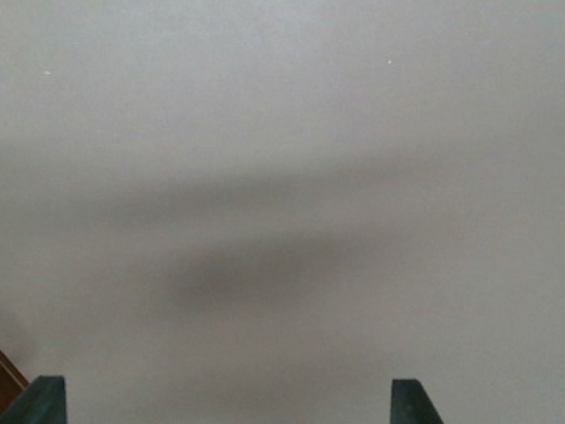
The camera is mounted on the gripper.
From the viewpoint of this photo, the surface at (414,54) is 544 mm away.
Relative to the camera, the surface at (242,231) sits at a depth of 584 mm.
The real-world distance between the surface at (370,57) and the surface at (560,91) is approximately 199 mm.
